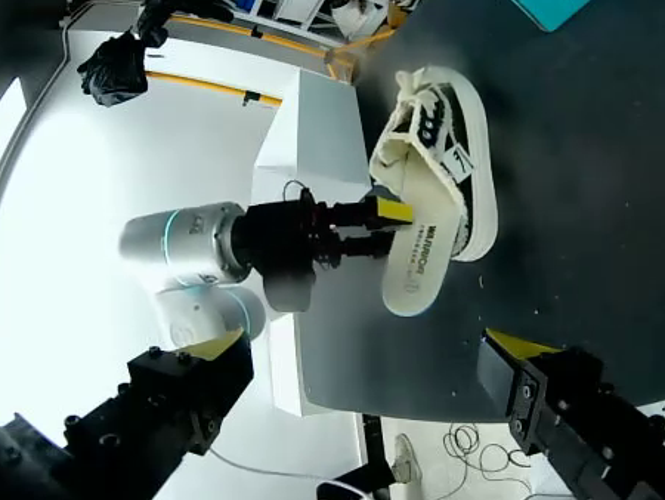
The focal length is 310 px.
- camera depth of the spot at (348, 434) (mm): 1677
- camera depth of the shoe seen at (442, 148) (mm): 285
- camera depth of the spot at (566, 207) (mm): 221
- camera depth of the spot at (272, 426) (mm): 1502
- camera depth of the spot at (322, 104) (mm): 578
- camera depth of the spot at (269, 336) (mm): 1611
